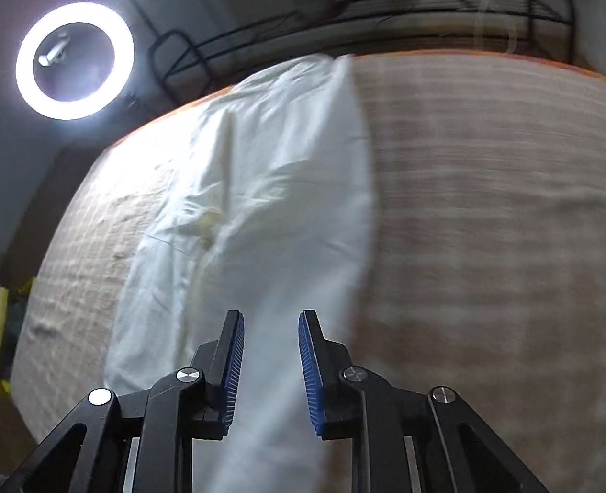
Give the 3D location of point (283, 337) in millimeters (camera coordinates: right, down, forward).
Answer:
(-13, 64, 200)

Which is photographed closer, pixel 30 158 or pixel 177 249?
pixel 177 249

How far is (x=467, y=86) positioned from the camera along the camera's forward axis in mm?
270

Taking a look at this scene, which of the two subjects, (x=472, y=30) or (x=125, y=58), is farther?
(x=472, y=30)

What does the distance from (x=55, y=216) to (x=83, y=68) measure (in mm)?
1450

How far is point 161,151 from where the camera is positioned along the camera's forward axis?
41.8cm

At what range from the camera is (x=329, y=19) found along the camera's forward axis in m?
0.71

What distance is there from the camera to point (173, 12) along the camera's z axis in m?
0.99

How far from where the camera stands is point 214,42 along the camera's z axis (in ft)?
3.16

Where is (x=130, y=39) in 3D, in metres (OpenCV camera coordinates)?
(-0.320, -0.404, 0.391)

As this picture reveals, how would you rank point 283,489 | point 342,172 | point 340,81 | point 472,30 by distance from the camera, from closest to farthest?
point 283,489 < point 342,172 < point 340,81 < point 472,30

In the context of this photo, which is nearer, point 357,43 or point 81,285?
point 81,285

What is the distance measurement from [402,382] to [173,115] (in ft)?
1.81

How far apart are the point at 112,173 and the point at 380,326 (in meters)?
0.55

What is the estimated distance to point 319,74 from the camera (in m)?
0.33

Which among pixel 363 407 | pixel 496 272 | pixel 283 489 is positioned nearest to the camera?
pixel 363 407

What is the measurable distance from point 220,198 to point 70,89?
0.48 m

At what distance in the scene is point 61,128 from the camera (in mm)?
1813

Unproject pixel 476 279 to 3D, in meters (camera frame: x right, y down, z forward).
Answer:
(0.122, 0.023, 0.181)

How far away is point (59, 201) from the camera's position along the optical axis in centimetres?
139.6

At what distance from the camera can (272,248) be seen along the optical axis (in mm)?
243

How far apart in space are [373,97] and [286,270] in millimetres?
226

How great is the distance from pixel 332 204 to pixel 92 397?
0.715 ft
